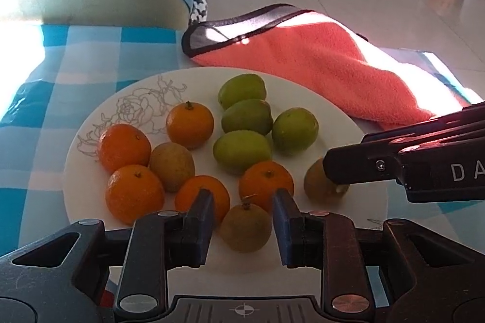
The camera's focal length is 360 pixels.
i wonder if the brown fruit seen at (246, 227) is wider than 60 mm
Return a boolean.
false
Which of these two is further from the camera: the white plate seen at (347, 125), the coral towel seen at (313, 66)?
the coral towel
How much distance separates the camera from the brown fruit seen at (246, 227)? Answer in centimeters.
17.4 cm
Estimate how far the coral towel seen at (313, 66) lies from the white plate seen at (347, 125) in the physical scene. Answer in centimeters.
7.5 cm
